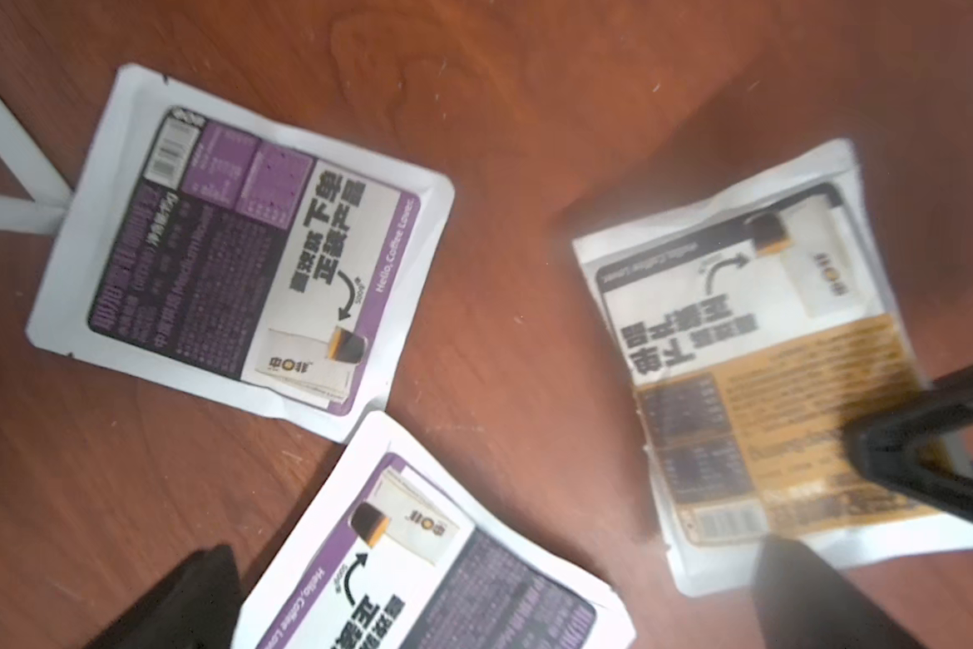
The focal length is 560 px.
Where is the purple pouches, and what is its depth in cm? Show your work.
Pixel: (244, 244)
Endpoints: (71, 201), (412, 317)
Size in the image = sqrt((412 - 71)^2 + (317 - 201)^2) = 360 px
Physical size ≈ 12.6 cm
Distance from the camera = focal length * physical size / size in the image = 560 * 12.6 / 360 = 19.6 cm
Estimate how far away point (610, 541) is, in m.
0.21
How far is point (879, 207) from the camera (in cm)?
22.9
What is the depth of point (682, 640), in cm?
21.3
